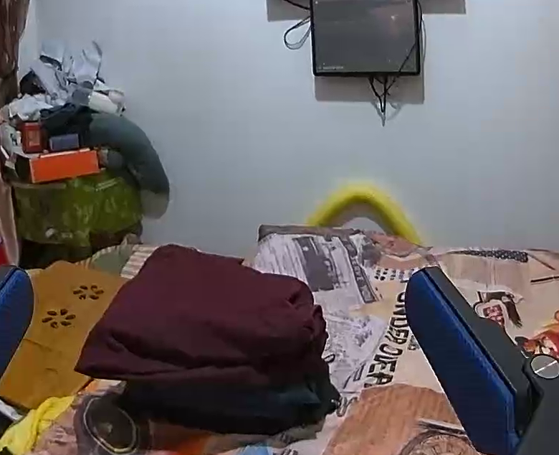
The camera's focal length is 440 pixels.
Q1. How far from the camera would you say the spot at (241, 401) is in centimeters?
A1. It's roughly 51.4 cm from the lens.

Q2. Checking: how far is the spot at (122, 429) from the spot at (451, 321) in centimeters?
A2. Roughly 54.0 cm in a straight line.

Q3. For this image, determine the depth of the spot at (384, 360). [centimeters]
A3. Close to 66.9 cm.

Q4. what depth is the spot at (312, 249) at
[centimeters]
A4. Roughly 96.2 cm.

Q5. Depth reading at the spot at (122, 429) in centimeters?
A5. Looks like 52.3 cm.

Q6. Is the spot at (451, 321) in excess of 20 cm from the lens?
A6. no

Q7. Has the spot at (181, 420) got more than 100 cm of space between it and the camera?
A7. no

